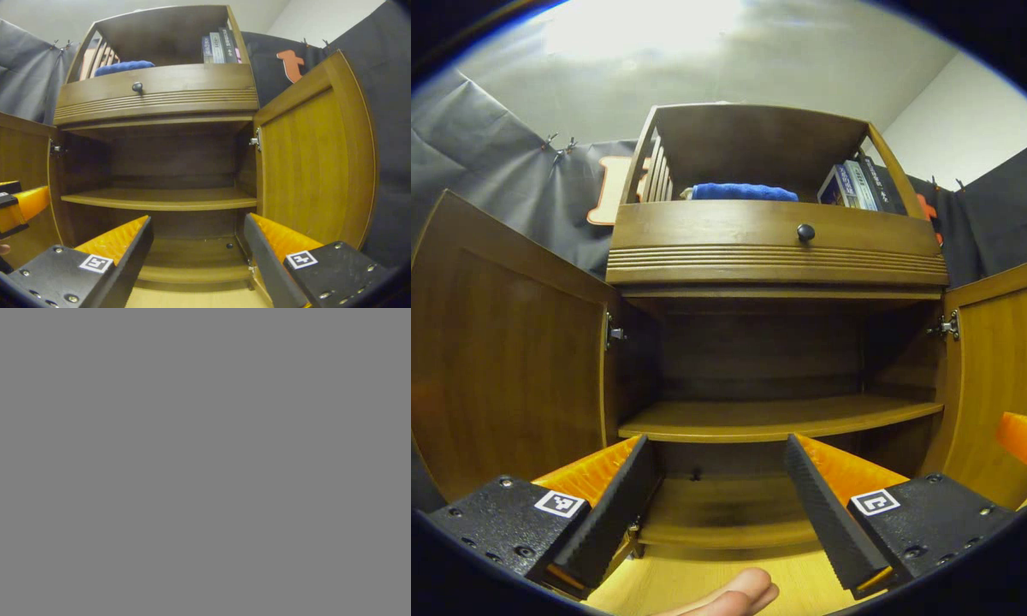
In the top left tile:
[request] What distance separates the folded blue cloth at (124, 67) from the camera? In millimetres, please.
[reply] 400 millimetres.
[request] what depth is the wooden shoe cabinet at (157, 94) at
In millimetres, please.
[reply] It's roughly 379 millimetres from the lens.
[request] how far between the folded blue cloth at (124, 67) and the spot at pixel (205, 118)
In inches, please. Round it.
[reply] approx 11 inches
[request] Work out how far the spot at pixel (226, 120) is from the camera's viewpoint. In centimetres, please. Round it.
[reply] 40 centimetres from the camera.
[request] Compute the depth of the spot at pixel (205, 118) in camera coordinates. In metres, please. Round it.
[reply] Approximately 0.39 metres.
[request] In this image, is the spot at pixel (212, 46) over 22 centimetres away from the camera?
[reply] yep
